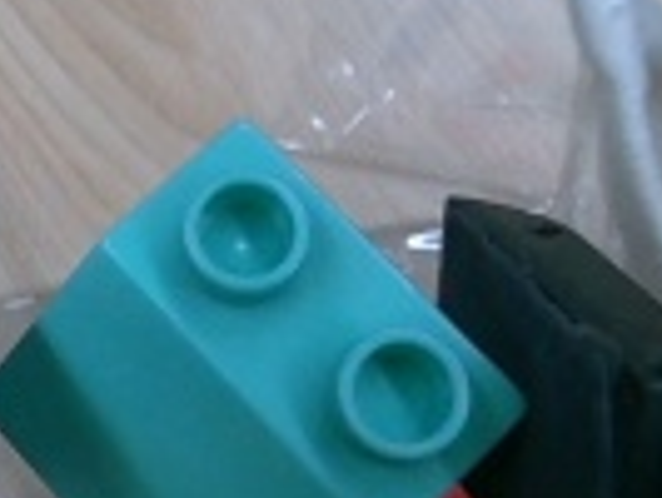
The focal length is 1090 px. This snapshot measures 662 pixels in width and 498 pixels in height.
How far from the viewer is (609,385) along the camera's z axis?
3.06 inches

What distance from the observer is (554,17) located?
33.7cm

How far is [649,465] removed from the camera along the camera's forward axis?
7.6cm

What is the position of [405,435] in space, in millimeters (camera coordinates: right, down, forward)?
(5, 14, 82)

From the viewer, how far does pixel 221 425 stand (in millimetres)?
80

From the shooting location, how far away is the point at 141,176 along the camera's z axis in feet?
1.017

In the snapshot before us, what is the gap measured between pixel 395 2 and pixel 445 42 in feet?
0.063

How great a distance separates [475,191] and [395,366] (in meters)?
0.244

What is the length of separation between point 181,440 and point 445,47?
263mm

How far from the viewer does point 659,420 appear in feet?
0.245

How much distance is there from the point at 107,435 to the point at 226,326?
0.046 feet

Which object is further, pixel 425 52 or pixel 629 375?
pixel 425 52

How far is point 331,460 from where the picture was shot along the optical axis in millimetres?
80

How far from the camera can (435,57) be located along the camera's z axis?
329mm

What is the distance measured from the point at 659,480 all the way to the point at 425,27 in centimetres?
26.7

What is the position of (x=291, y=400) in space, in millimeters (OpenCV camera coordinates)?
(-3, 11, 80)

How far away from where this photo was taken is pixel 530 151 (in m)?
0.326

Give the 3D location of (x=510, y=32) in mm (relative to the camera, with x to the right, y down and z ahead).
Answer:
(51, -64, 334)
